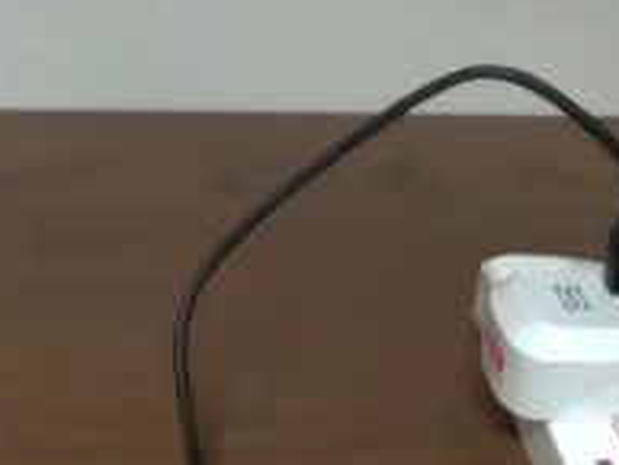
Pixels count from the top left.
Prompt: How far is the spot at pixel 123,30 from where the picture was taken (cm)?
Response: I'd estimate 58.4 centimeters.

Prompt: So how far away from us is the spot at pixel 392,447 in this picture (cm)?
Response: Somewhere near 36.4 centimeters.

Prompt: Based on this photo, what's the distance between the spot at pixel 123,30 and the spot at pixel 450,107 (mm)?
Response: Approximately 194 millimeters.

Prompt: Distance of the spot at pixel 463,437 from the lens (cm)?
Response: Somewhere near 37.0 centimeters.

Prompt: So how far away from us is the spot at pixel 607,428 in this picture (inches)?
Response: Somewhere near 12.7 inches.

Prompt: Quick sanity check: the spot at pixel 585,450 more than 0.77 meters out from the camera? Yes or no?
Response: No.

